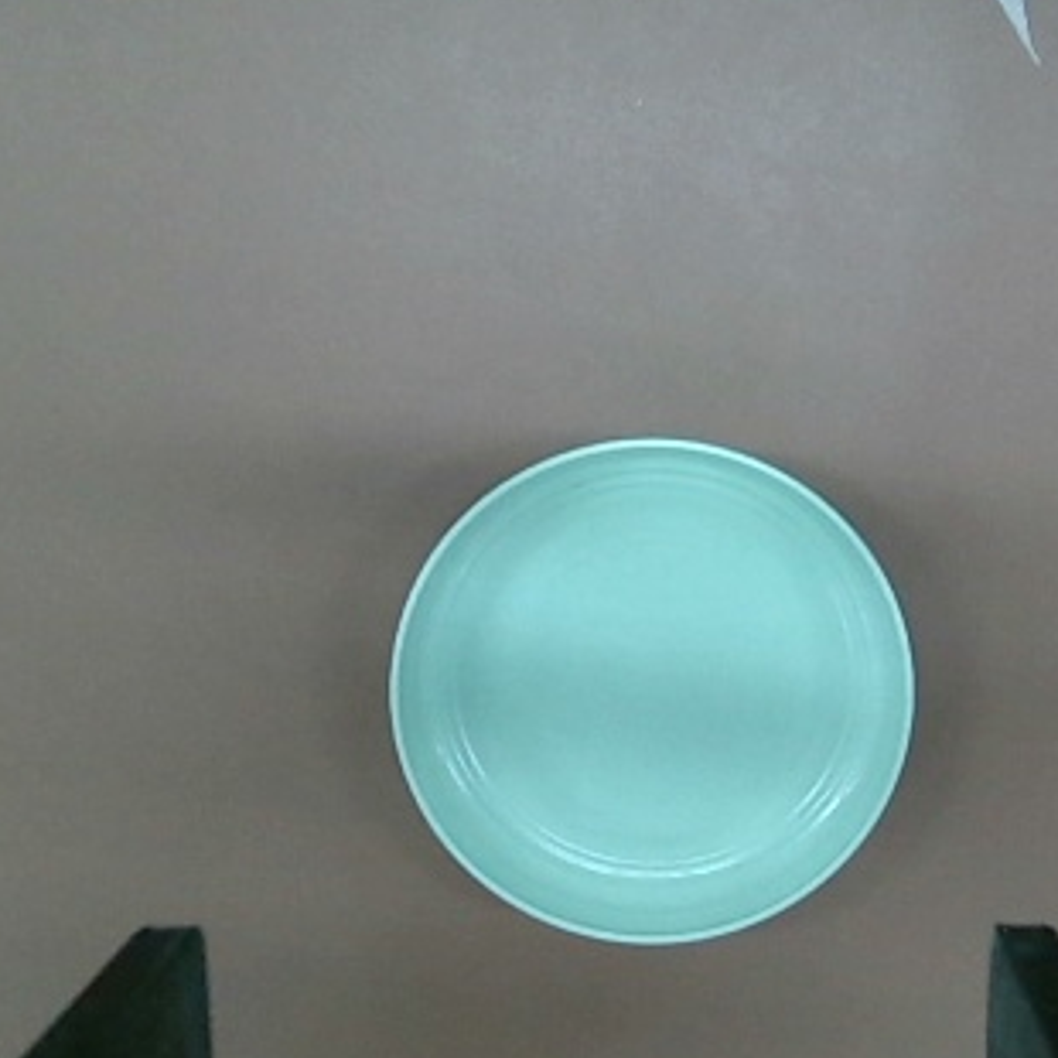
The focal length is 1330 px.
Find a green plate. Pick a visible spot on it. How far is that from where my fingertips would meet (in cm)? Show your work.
Where the fingertips would meet: pixel (603, 955), depth ≈ 16.4 cm
Green plate: pixel (650, 687), depth ≈ 52.3 cm
Ahead = object depth - fingertip depth = 52.3 - 16.4 = 35.9 cm
Right of the fingertips ≈ -0.4 cm
Down from the fingertips ≈ 3.0 cm
Distance = √(ahead² + right² + down²) = √(35.9² + (-0.4)² + 3.0²) = 36.0 cm
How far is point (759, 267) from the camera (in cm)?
50.6
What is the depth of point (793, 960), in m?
0.54
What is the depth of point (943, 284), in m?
0.51
